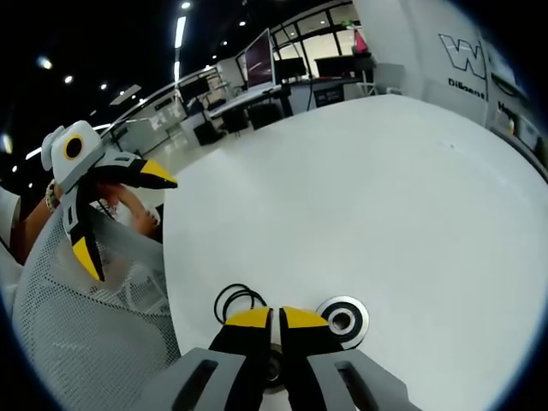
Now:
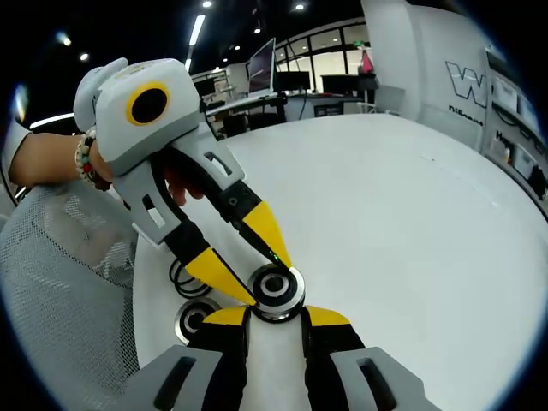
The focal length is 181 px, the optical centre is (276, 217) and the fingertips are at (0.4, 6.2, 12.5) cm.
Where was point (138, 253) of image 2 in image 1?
[167, 283]
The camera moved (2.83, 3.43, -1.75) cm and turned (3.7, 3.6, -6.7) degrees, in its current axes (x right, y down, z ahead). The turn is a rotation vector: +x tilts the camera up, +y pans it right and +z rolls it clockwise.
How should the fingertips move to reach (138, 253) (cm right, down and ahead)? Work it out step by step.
Match in image 1: (167, 283)
Lens distortion: too large to triangulate
Estimated depth ≈ 18.7 cm
Right of the camera ≈ -18.4 cm
Down from the camera ≈ 4.8 cm
Offset = (right, down, depth) - fingertips = (-18.4, 4.8, 18.7) - (0.4, 6.2, 12.5) = (-18.8, -1.4, 6.2) cm
Between the fingers? no
